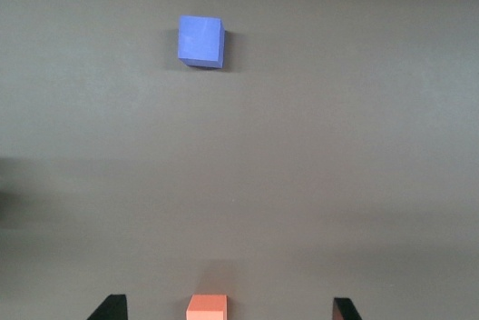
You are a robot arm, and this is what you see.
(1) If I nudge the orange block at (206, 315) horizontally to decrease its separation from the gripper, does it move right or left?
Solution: right
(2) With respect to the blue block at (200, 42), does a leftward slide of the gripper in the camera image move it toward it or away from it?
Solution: toward it
